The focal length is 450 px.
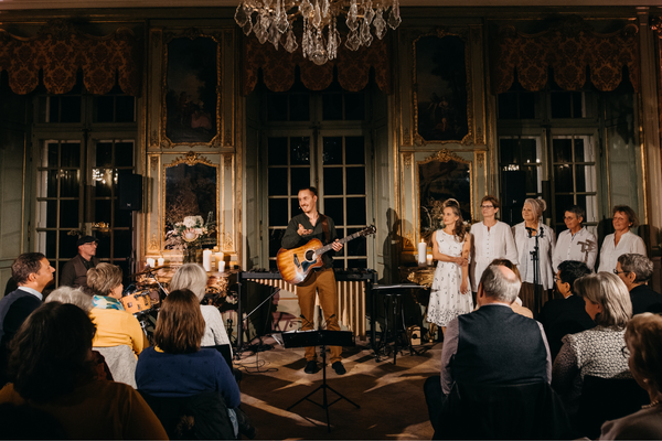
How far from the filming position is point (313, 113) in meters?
7.00

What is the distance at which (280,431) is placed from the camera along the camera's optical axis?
3295mm

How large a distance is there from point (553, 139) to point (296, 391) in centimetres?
559

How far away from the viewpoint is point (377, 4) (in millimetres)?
3695

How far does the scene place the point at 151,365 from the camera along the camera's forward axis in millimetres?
1989

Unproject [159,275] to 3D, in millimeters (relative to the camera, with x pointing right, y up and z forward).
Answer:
(-2195, -699, 5723)

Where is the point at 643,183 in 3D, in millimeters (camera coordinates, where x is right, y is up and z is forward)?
(4541, 537, 6492)

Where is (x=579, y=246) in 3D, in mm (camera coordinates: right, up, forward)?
(3040, -317, 5465)

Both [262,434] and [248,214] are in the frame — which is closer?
[262,434]

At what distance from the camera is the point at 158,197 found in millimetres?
6273

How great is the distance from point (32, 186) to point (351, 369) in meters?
5.65

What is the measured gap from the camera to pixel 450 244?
5273 millimetres

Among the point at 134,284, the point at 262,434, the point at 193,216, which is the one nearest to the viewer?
the point at 262,434

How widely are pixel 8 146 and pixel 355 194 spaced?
17.3ft

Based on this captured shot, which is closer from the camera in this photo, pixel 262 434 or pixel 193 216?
pixel 262 434

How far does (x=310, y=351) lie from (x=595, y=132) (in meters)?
5.56

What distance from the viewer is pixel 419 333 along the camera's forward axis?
5777 mm

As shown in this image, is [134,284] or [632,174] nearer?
[134,284]

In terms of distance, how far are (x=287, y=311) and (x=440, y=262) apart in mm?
2528

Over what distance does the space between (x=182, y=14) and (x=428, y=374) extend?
5.79 meters

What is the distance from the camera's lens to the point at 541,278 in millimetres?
5457

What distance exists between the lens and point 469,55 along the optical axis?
6445mm

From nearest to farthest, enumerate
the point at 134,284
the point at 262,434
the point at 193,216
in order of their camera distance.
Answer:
1. the point at 262,434
2. the point at 134,284
3. the point at 193,216
